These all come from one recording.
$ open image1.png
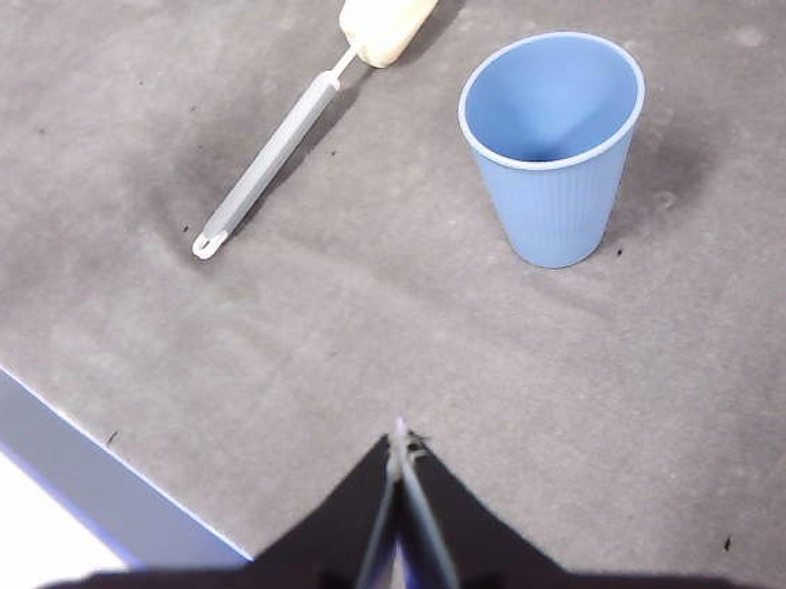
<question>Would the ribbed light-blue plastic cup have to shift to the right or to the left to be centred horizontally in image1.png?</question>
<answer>left</answer>
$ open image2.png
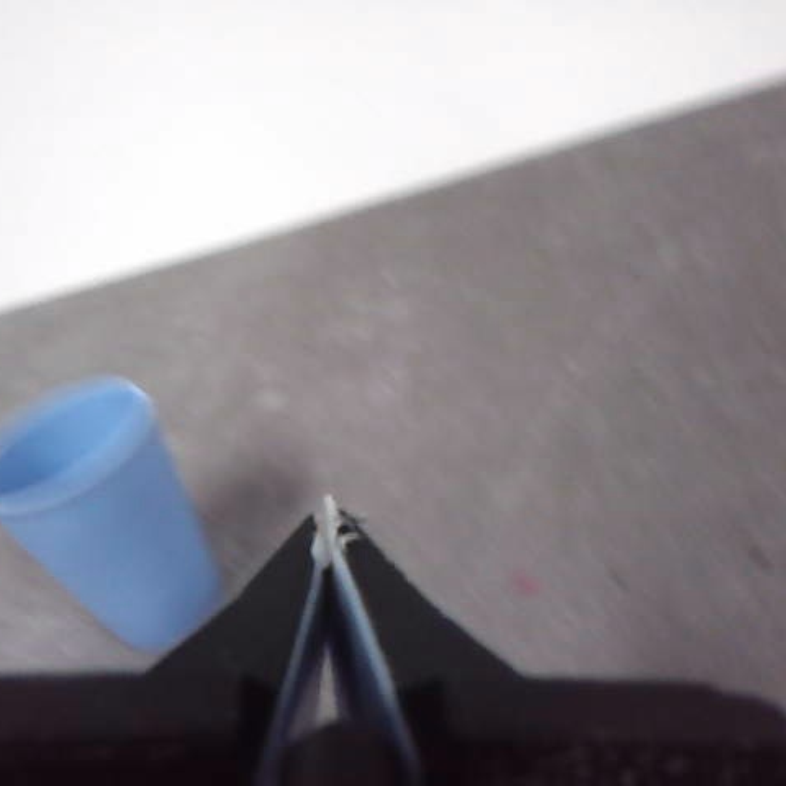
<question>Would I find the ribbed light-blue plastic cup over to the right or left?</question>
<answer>left</answer>
